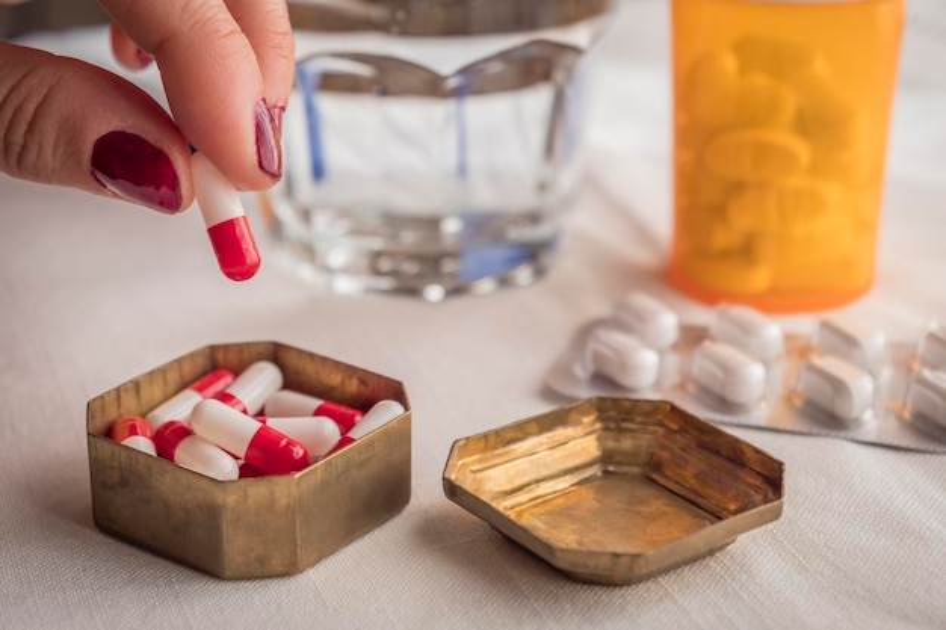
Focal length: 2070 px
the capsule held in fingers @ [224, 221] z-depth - 0.287 metres
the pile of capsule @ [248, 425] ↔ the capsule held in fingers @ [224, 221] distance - 0.028 metres
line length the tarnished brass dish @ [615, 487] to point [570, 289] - 0.084 metres
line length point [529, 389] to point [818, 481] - 0.053 metres
